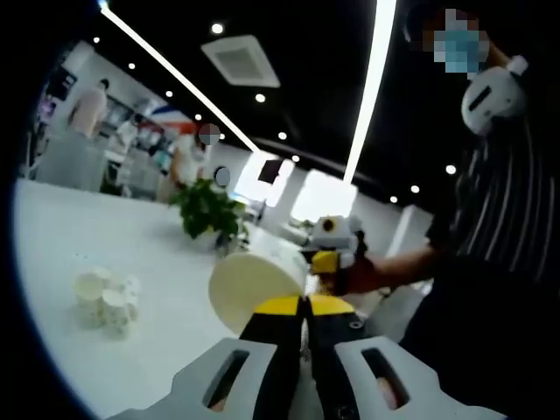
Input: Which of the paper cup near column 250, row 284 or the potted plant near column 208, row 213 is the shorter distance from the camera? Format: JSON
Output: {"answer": "paper cup"}
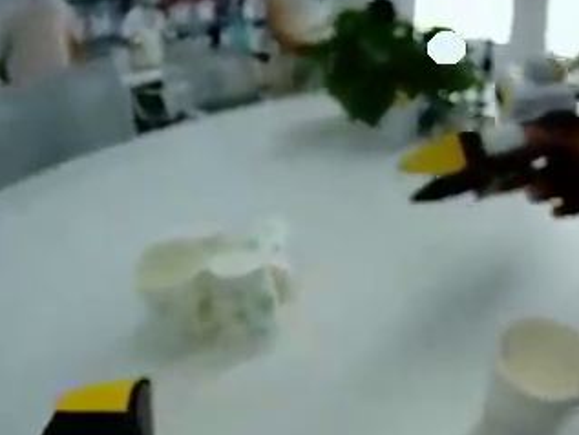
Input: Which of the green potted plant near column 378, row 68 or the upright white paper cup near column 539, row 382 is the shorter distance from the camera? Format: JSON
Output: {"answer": "upright white paper cup"}
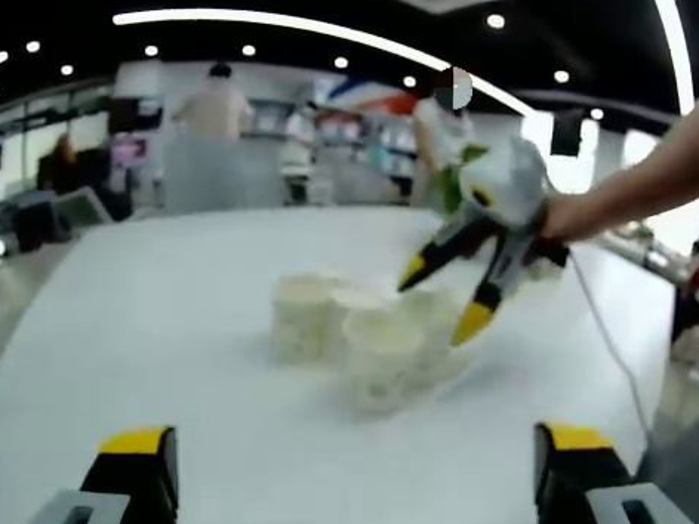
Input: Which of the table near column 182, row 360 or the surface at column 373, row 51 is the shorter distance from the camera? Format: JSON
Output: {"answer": "table near column 182, row 360"}
